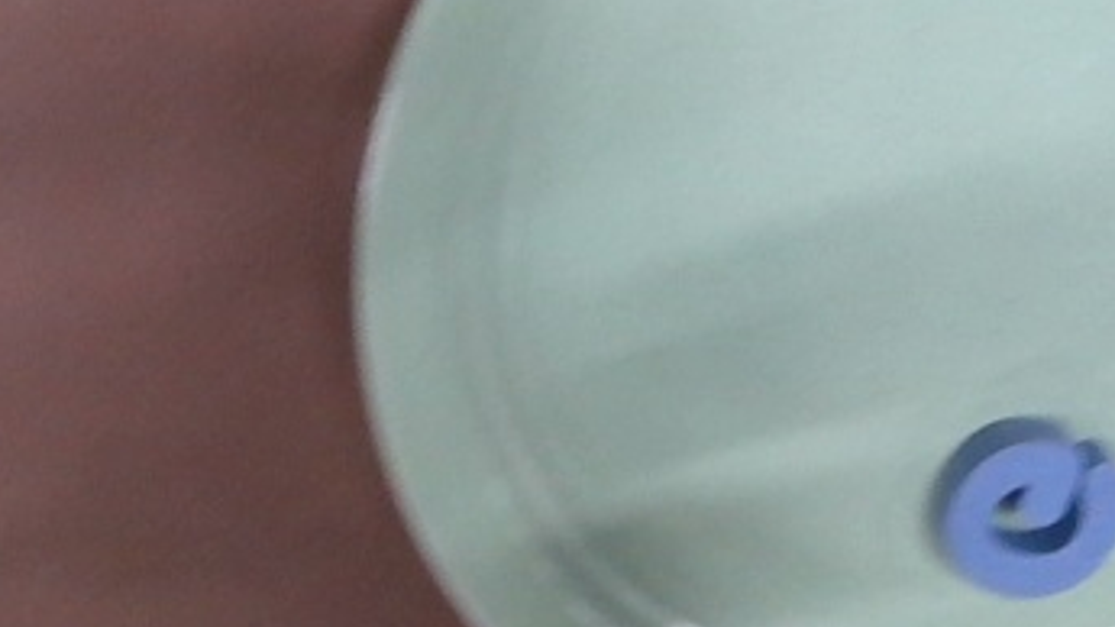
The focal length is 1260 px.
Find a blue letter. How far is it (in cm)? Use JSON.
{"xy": [1029, 502], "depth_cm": 21.2}
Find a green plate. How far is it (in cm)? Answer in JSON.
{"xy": [644, 208], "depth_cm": 19.9}
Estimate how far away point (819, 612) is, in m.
0.220
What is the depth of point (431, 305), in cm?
18.7
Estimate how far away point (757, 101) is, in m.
0.195
